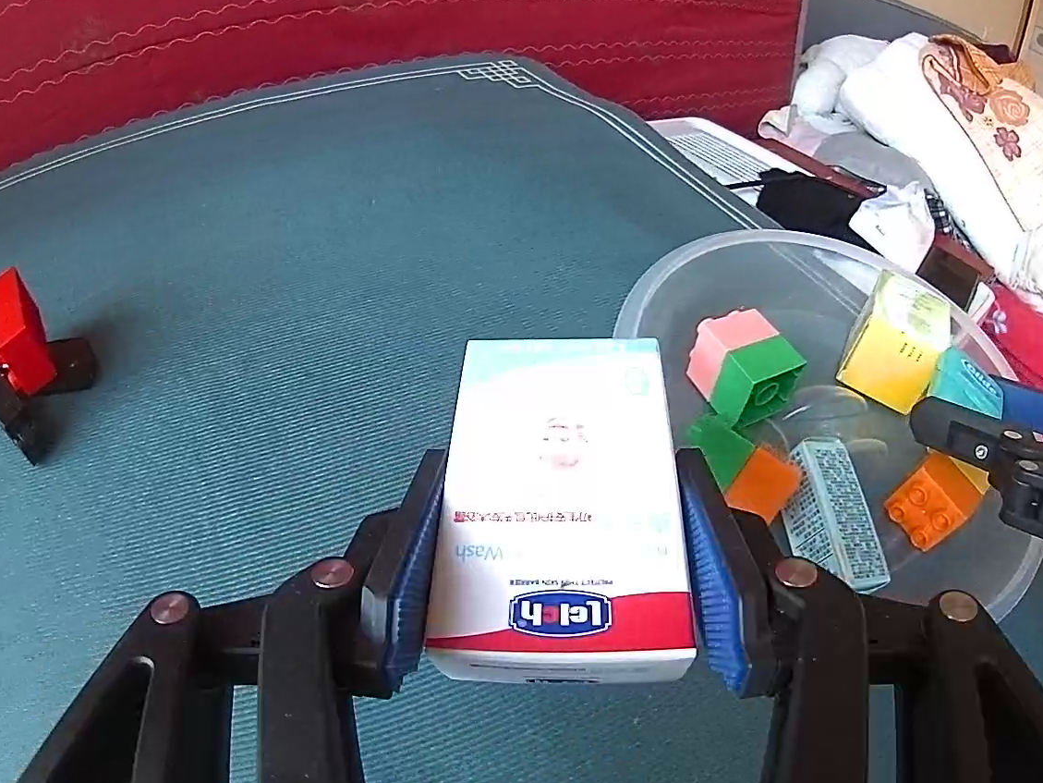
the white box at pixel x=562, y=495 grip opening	44 millimeters.
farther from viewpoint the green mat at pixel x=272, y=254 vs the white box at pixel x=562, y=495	The green mat.
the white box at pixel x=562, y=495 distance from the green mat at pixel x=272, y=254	259 millimeters.
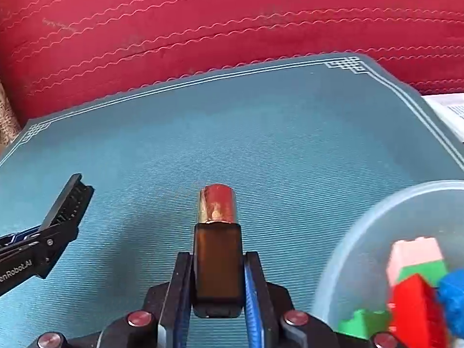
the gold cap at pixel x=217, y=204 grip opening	16 millimeters.
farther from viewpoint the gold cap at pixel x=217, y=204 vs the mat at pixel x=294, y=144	The mat.
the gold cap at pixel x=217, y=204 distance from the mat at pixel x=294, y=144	222 millimeters.
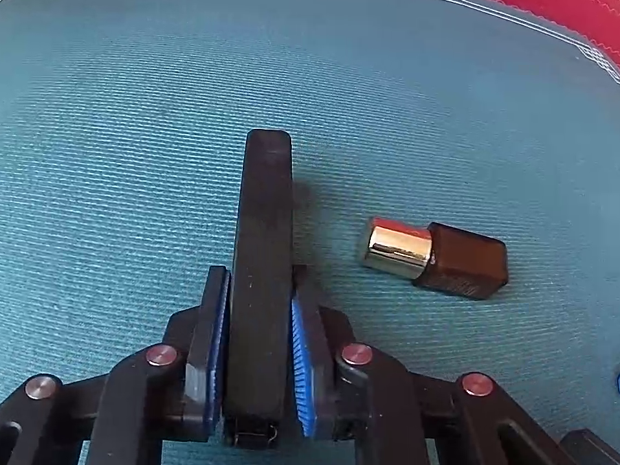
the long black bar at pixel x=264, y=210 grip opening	16 millimeters.
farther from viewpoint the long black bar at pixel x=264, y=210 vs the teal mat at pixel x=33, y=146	The teal mat.
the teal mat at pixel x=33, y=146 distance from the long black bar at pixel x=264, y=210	112 millimeters.
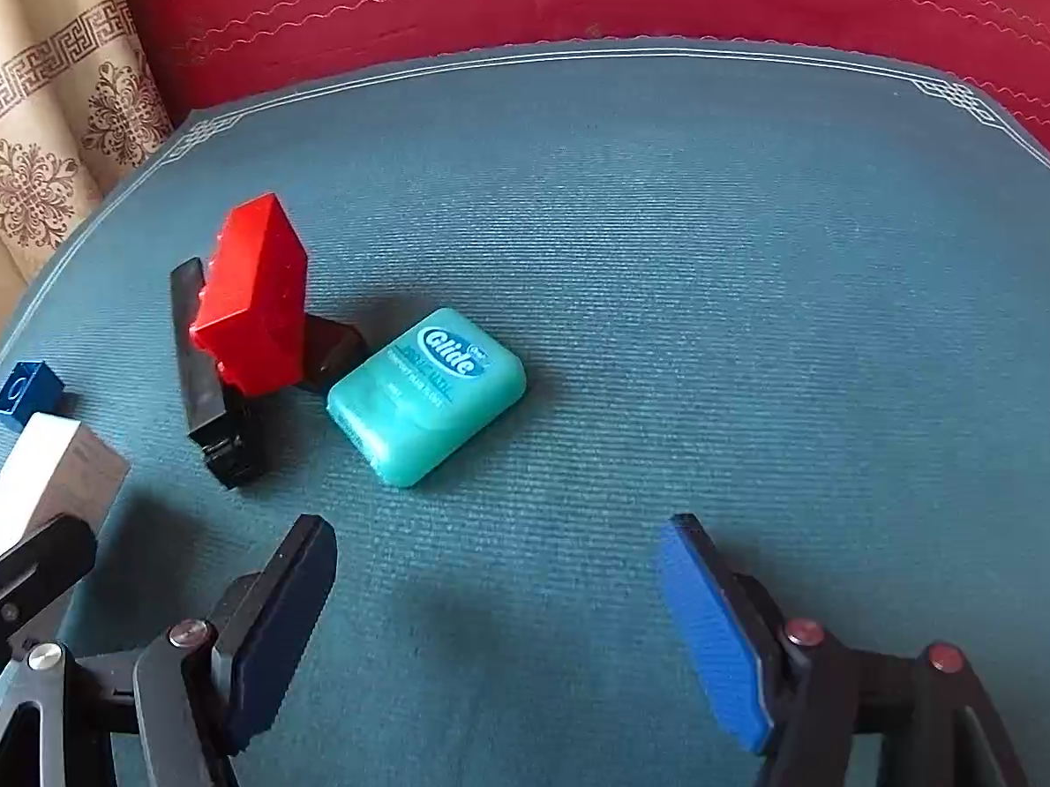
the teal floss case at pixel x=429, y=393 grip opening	49 millimeters.
